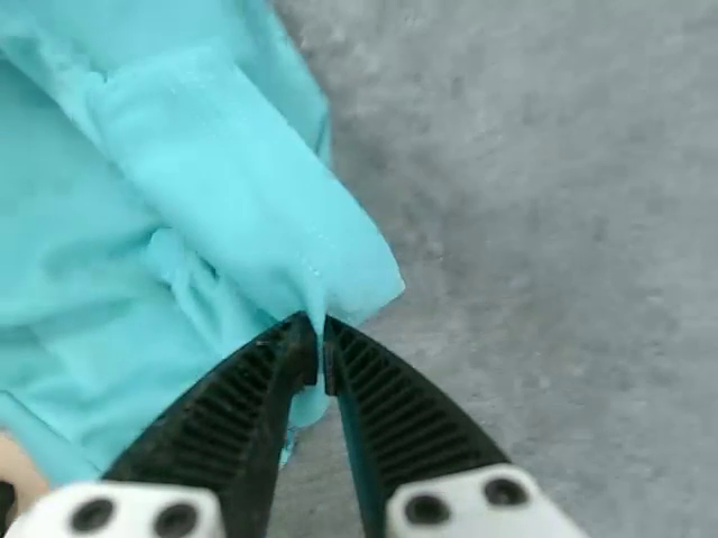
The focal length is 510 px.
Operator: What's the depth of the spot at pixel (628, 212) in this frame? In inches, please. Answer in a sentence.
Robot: The depth is 10.0 inches.
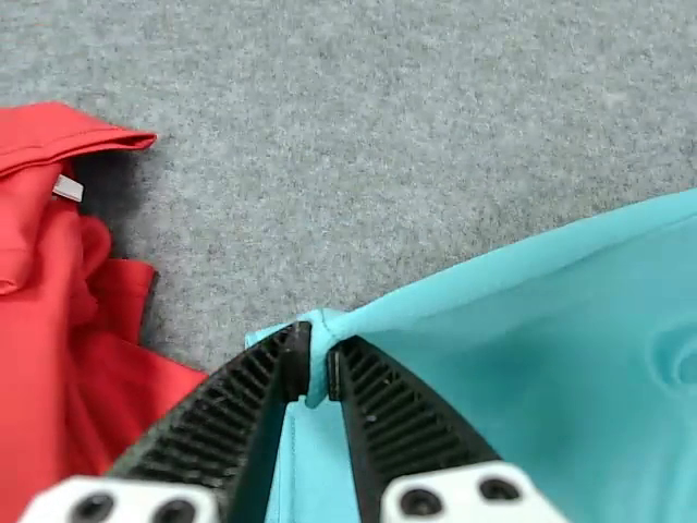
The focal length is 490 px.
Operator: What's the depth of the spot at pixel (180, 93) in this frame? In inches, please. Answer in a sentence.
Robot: The depth is 12.3 inches.
